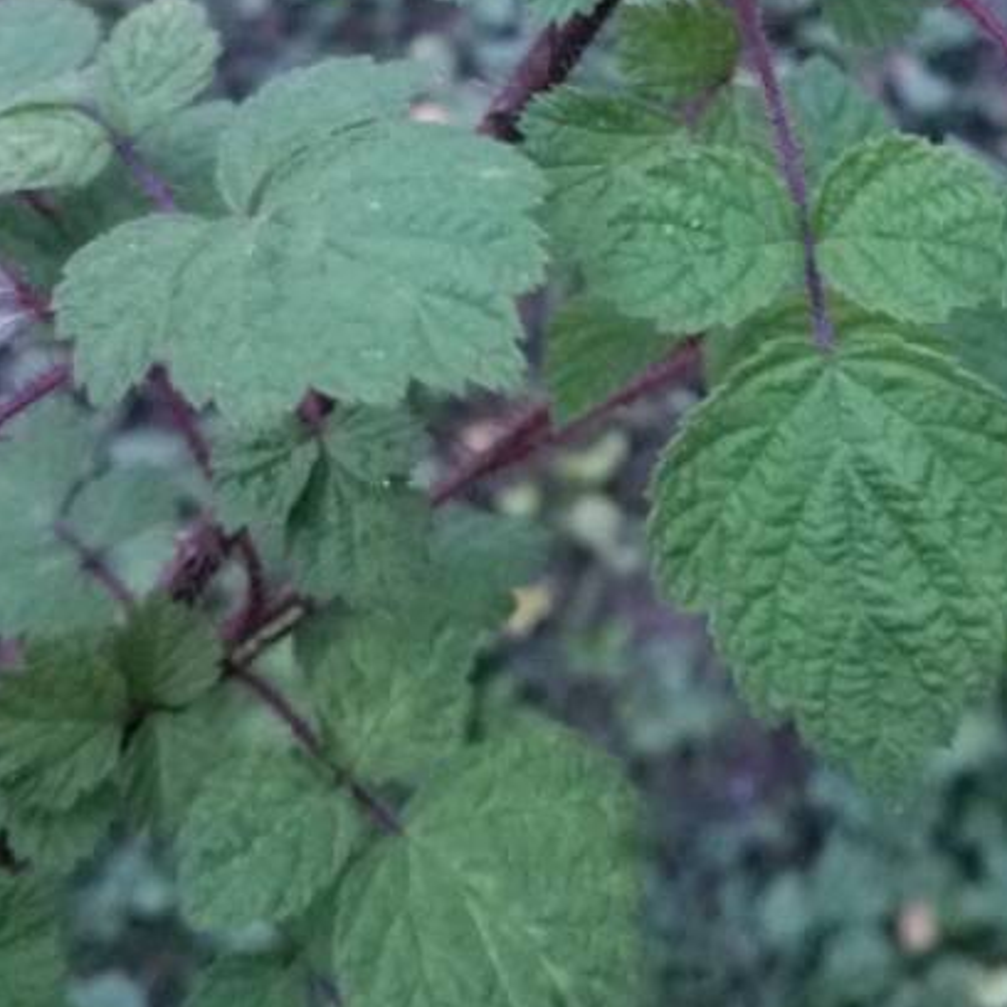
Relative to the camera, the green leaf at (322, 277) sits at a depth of 0.575 meters.
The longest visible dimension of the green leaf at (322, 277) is 0.087 meters.
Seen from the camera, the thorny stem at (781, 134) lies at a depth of 0.604 meters.
